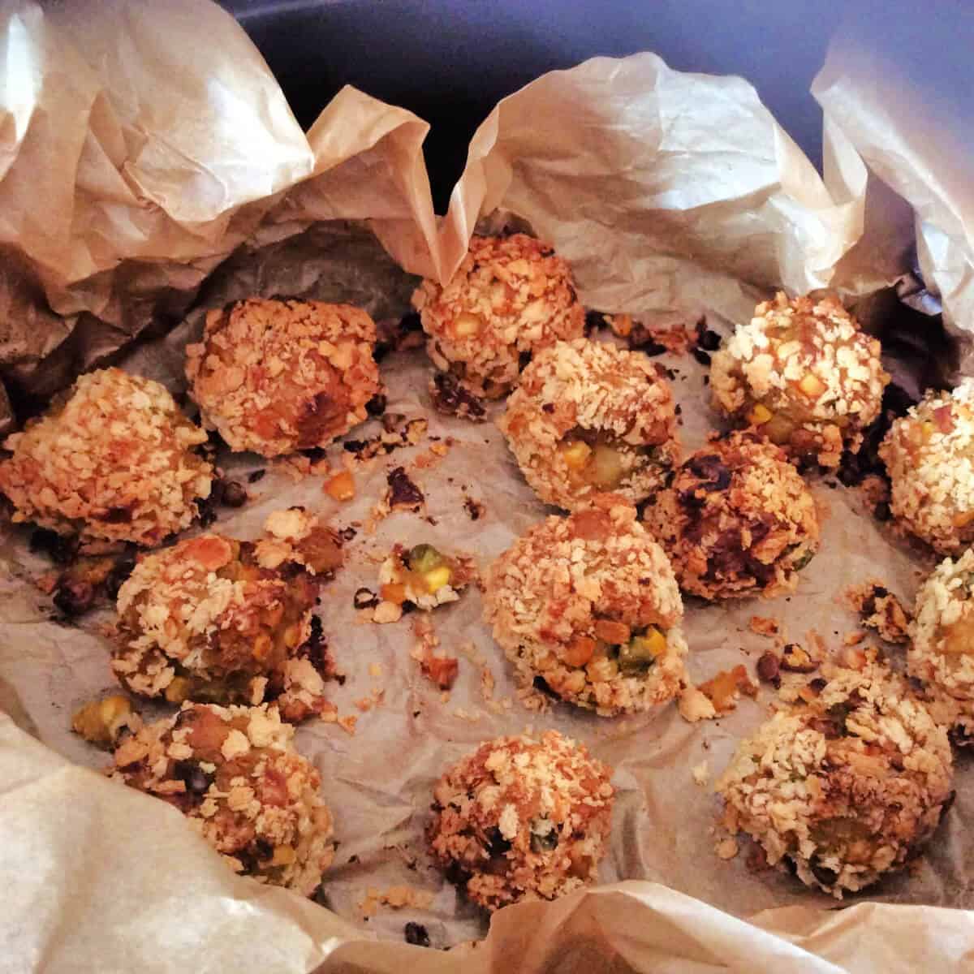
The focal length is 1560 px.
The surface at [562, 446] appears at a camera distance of 39 cm.
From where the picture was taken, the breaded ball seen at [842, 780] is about 35 cm away.
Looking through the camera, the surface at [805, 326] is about 40 cm away.
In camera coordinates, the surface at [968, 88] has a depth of 36 cm.
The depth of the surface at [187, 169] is 37 cm.
